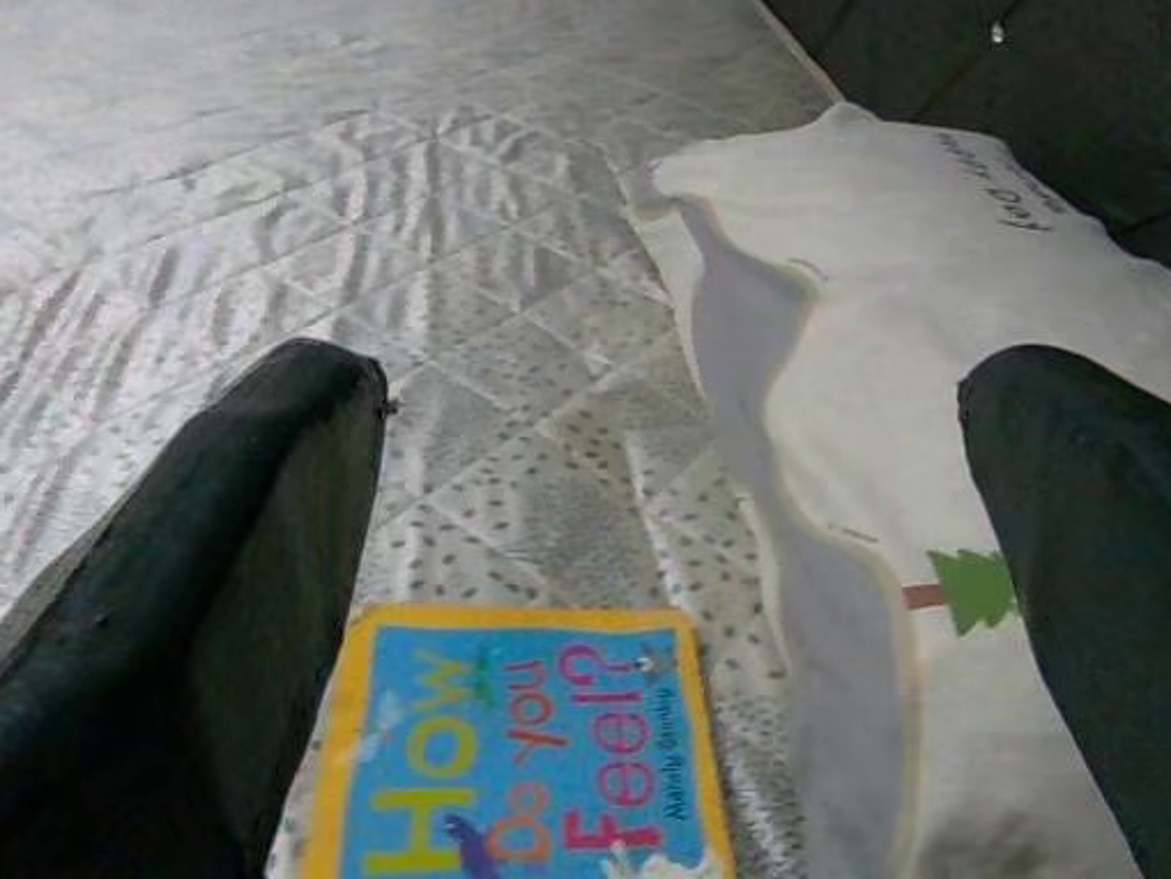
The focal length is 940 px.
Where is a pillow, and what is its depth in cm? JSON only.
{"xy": [850, 256], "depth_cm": 57.2}
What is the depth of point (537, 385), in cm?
69.1
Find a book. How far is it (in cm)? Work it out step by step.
Location: (502, 742)
Edge pixels: (325, 740), (709, 740)
Size in the image = 709 - 325 = 384 px
Real size: about 18.9 cm
Distance = focal length * real size / size in the image = 940 * 18.9 / 384 = 46.3 cm
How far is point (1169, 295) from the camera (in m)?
0.541
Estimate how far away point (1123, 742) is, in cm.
7.8
